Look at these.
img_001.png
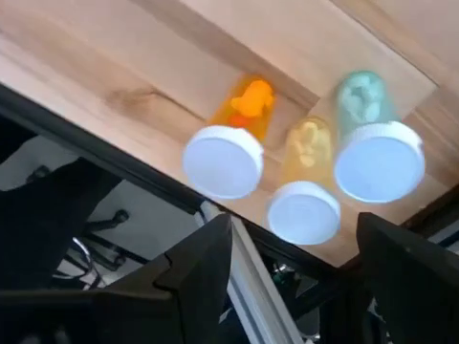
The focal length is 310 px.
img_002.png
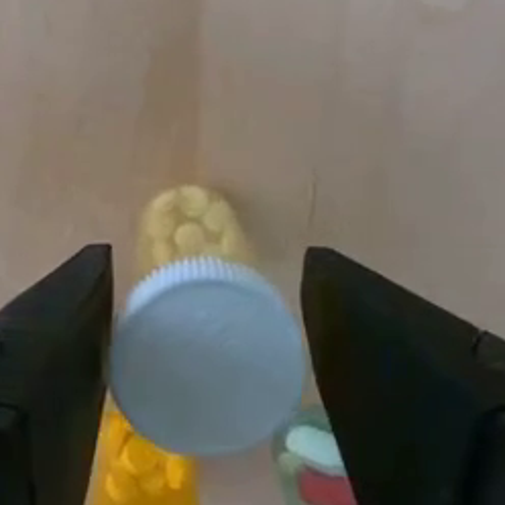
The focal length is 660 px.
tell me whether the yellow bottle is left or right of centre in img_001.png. right
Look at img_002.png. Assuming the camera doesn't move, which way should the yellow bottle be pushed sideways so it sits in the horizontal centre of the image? right
